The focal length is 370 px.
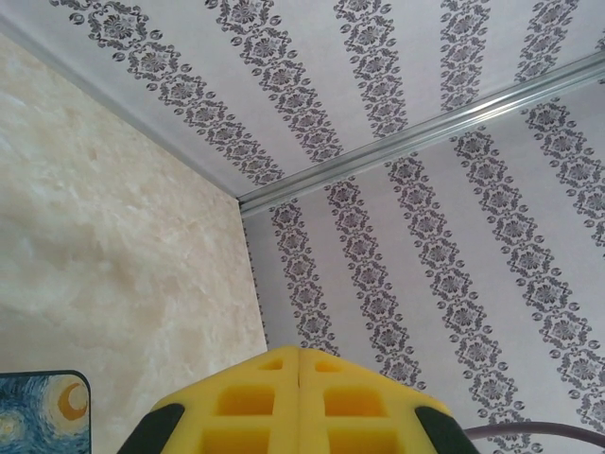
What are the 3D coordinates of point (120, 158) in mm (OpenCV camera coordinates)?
(-216, -88, 456)

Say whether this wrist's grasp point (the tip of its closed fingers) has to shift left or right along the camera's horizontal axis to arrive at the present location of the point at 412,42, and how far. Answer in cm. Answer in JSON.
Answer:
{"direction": "right", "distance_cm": 17.1}

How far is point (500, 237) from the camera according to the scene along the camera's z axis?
65.9 centimetres

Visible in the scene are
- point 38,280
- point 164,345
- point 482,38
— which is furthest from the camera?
point 482,38

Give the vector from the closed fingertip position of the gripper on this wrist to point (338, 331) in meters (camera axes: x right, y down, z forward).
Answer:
(0.081, 0.159, 0.616)

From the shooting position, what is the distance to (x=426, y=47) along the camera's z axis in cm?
56.1

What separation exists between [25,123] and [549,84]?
32.33 inches

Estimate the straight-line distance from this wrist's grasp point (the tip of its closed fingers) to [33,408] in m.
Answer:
0.180

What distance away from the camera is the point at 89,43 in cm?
42.6

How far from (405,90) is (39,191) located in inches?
22.00

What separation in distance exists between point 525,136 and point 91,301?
750 millimetres

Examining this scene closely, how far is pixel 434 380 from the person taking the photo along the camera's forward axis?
2.072ft

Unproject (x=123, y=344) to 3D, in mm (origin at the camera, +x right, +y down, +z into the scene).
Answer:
(-169, 112, 360)

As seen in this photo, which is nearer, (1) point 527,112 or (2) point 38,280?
(2) point 38,280

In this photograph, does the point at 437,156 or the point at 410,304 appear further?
the point at 437,156

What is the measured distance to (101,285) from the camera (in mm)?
361

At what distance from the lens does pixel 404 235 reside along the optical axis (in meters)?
0.720

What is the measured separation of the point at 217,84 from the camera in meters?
0.532

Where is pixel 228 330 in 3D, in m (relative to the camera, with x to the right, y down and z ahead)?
(-0.102, 0.151, 0.560)

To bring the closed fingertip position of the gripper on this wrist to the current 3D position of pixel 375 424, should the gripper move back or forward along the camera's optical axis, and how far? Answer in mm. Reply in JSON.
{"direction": "back", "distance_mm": 34}

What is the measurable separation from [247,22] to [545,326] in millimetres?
640

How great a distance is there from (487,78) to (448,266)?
34.5cm

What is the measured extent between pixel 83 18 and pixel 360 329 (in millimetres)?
622

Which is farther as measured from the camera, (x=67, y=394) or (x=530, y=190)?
(x=530, y=190)

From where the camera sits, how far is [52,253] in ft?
1.051

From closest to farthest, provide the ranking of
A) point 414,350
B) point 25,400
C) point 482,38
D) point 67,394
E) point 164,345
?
point 25,400 < point 67,394 < point 164,345 < point 482,38 < point 414,350

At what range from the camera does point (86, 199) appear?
1.248 ft
